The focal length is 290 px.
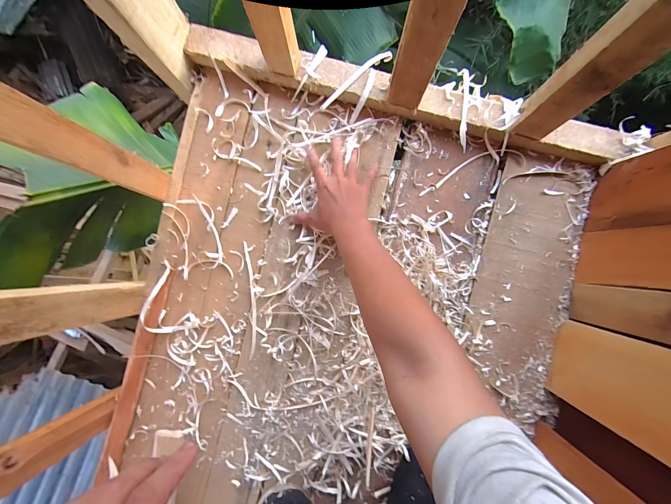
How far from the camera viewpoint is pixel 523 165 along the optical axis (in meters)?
0.499

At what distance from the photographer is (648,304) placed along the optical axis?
0.360 metres

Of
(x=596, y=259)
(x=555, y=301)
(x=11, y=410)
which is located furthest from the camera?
(x=11, y=410)

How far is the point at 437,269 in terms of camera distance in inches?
19.68

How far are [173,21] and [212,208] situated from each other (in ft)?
0.938

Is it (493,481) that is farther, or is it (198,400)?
(198,400)

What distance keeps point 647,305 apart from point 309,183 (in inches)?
19.15

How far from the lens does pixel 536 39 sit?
1.139 m

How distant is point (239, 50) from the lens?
0.481 m

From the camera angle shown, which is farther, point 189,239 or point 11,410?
point 11,410

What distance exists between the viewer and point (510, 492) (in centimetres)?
17.8

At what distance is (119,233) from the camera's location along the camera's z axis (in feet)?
3.015

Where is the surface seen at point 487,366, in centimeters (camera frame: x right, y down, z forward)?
(25.5, 19.2, 49.1)

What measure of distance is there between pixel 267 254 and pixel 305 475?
37.9 cm

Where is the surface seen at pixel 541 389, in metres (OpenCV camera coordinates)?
(0.340, 0.227, 0.485)

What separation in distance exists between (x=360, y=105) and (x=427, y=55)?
0.137 meters

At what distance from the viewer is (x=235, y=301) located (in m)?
0.515

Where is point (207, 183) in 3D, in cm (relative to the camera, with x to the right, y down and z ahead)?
(-22.3, -12.0, 51.2)

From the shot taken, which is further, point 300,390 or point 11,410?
point 11,410

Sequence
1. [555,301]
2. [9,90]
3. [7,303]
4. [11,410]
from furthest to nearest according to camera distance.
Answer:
1. [11,410]
2. [555,301]
3. [7,303]
4. [9,90]

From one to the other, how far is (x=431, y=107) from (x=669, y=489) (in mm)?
541

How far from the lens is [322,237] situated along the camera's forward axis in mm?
508

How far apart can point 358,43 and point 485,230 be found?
794 millimetres
